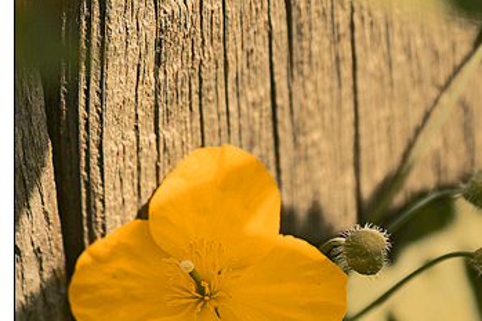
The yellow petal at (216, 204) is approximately 2.2 cm in width.
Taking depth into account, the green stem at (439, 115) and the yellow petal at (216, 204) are 4.8 cm apart.
